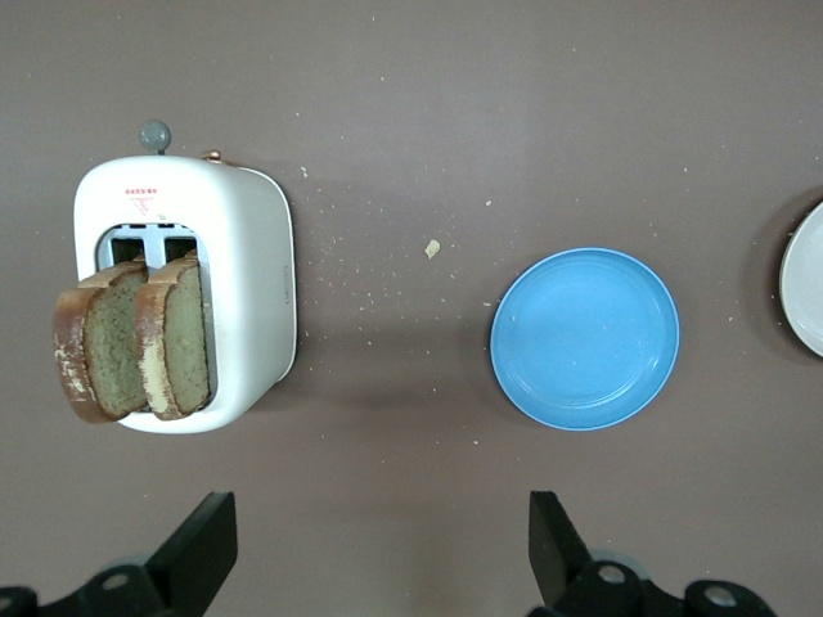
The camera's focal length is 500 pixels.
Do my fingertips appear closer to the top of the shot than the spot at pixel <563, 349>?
No.
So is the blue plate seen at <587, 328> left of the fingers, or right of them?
Going by the photo, right.
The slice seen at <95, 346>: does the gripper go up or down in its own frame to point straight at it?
Go up.
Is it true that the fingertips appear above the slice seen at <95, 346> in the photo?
No.
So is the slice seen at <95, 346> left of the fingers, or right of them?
Going by the photo, left.
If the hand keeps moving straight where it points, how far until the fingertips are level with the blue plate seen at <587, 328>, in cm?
37.6 cm forward.
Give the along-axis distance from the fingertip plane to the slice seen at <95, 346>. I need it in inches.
That'd be 6.5 in.
